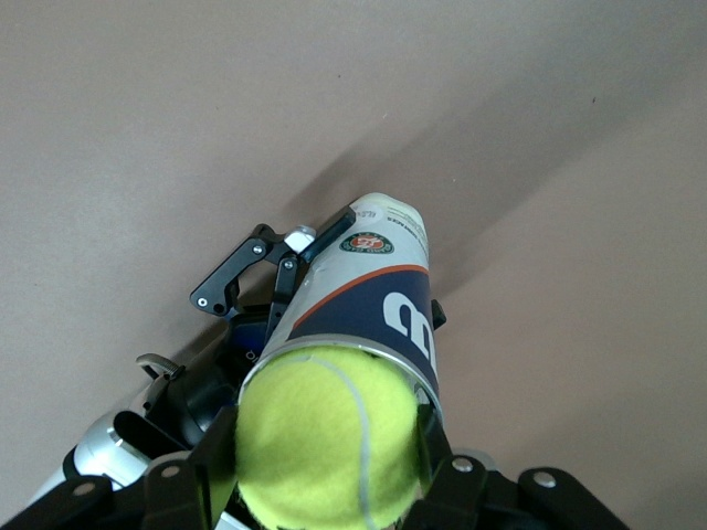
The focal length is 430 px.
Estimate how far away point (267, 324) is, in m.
0.248
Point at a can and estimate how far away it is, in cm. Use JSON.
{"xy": [361, 297], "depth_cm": 16.6}
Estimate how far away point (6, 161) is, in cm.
31.3
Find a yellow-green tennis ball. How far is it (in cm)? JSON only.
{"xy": [327, 442], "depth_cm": 12.4}
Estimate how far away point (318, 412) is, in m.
0.127
